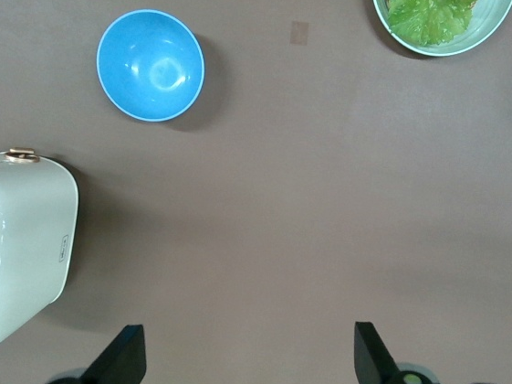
Prompt: In this image, is the blue bowl seen at <150, 59> narrower than 10 centimetres?
Response: No.

Prompt: What's the depth to the blue bowl seen at <150, 59>?
Response: Approx. 48.5 centimetres.

